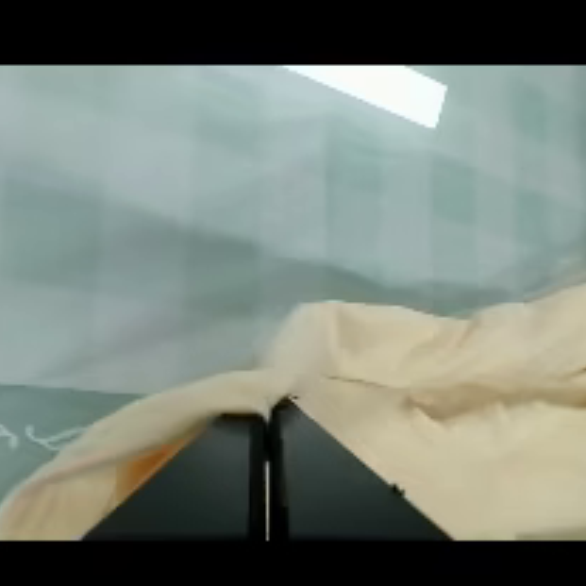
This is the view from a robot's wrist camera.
- distance the surface at (x=423, y=94) and the surface at (x=346, y=264)
[A] 13 cm
[B] 8 cm
- [A]
- Distance of the surface at (x=185, y=244) from the lens?
[A] 30 cm
[B] 14 cm
[C] 64 cm
[D] 7 cm
- [A]
- How far does the surface at (x=250, y=171) sit from the surface at (x=63, y=420)?
[A] 3 cm
[B] 15 cm
[C] 9 cm
[D] 5 cm
- [B]
- How much greater is the camera distance to the surface at (x=423, y=94) than to the surface at (x=250, y=171)?
[A] 15 cm
[B] 8 cm
- [B]
- Compare the depth of the surface at (x=108, y=295) and the surface at (x=522, y=176); which is closer to the camera?
[A] the surface at (x=108, y=295)
[B] the surface at (x=522, y=176)
- [A]
- In the actual world, the surface at (x=108, y=295) is how far from the surface at (x=522, y=176)?
[A] 30 cm
[B] 19 cm
[C] 47 cm
- [A]
- What distance separates the surface at (x=346, y=264) from the camera?
[A] 8 cm
[B] 35 cm
[C] 17 cm
[D] 75 cm
- [B]
